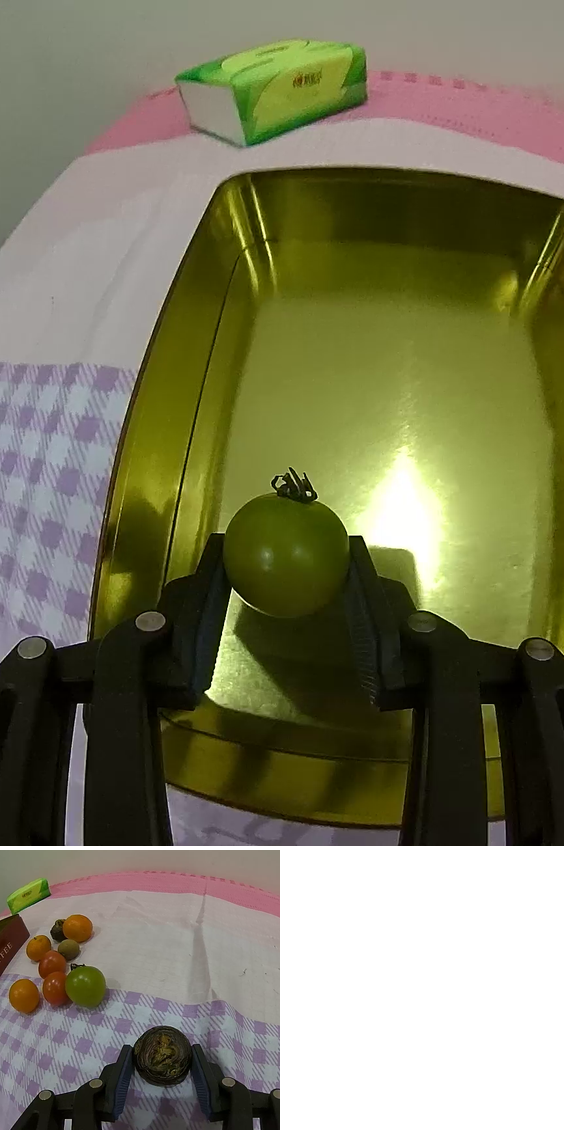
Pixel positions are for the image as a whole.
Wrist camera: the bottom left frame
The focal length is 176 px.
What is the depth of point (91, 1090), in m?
0.071
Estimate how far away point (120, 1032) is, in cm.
13.5
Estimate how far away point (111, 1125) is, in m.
0.097
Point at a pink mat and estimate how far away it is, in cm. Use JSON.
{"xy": [219, 888], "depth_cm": 30.5}
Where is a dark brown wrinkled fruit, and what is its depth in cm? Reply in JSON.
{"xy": [161, 1058], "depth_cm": 10.3}
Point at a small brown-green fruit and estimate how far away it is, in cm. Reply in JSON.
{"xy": [68, 949], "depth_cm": 17.3}
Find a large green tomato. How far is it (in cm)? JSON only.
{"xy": [85, 986], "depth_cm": 12.7}
